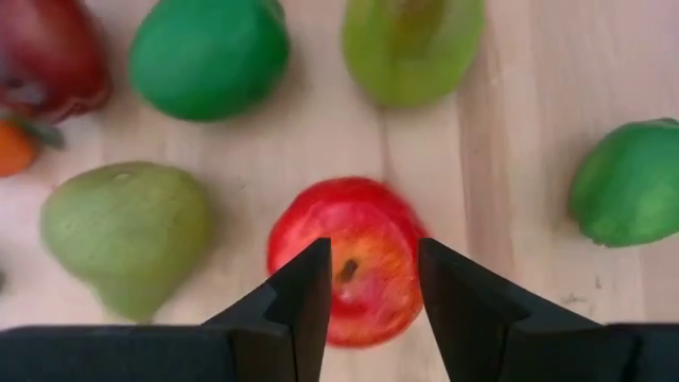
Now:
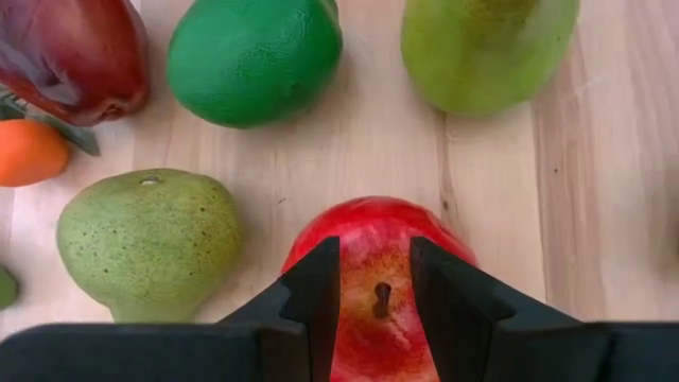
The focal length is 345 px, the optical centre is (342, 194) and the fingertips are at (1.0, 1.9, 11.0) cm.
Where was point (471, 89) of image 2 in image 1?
[403, 82]
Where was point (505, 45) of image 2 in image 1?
[428, 39]
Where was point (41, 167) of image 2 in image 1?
[9, 163]
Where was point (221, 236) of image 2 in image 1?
[191, 220]
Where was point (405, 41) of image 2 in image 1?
[346, 41]
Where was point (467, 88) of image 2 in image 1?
[399, 81]
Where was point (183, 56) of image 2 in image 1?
[146, 59]
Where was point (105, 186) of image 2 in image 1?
[81, 180]
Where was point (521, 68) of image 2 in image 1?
[443, 62]
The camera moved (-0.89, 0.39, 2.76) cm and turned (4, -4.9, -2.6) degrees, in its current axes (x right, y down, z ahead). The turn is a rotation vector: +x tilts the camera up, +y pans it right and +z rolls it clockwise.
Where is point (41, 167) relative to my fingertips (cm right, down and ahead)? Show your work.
Same point in image 1: (9, 163)
Lens distortion: small
With the camera's turn undone = (9, 163) rotated by (-4, 4.9, 2.6) degrees = (64, 175)
Parallax in x = 64 - 41 = 23 px
Pixels from centre = 64 - 342 = -278 px
Depth = (focal length * move right - pixels from centre * move ahead) / parallax = (345 * (-0.89) - (-278) * 2.76) / 23 = (-307.05 - (-767.28)) / 23 = 460.23 / 23 = 20.0 cm
Right of the camera ≈ -17.7 cm
Down from the camera ≈ -1.6 cm
Offset = (right, down, depth) - fingertips = (-17.7, -1.6, 20.0) - (1.0, 1.9, 11.0) = (-18.7, -3.5, 9.0) cm
Is that point where the fingertips would close? no
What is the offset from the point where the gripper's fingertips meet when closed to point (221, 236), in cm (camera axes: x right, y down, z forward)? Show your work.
Same point in image 1: (191, 220)
Lens distortion: small
With the camera's turn undone = (191, 220) rotated by (-4, 4.9, 2.6) degrees = (223, 237)
Parallax in x = 223 - 221 = 2 px, too small to triangulate
Depth by eye ≈ 15.6 cm
Right of the camera = (x - centre x) * depth / focal length = (221 - 342) * 15.6 / 345 = -5.5 cm
Down from the camera = (y - centre y) * depth / focal length = (236 - 194) * 15.6 / 345 = 1.9 cm
Offset = (right, down, depth) - fingertips = (-5.5, 1.9, 15.6) - (1.0, 1.9, 11.0) = (-6.5, 0.0, 4.6) cm
Is that point where the fingertips would close? no
